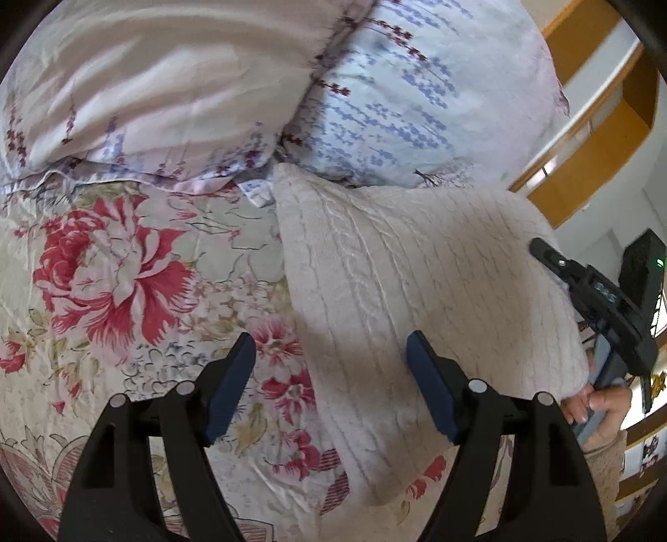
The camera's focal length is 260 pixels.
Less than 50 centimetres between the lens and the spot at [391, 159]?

Yes

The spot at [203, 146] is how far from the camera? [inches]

Approx. 5.9 inches

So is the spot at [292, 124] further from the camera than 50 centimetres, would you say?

No

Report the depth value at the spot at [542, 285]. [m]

Approx. 0.136 metres

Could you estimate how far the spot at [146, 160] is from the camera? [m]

Approx. 0.135 metres

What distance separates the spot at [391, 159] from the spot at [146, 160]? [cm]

Approx. 23.6 centimetres

